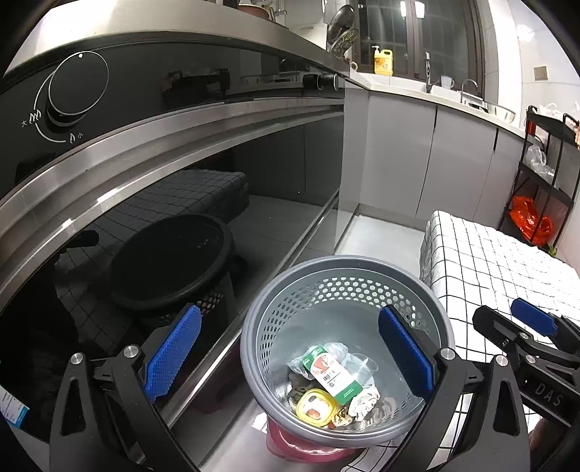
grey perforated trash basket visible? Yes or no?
Yes.
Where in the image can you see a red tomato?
No red tomato in view, so I can't say.
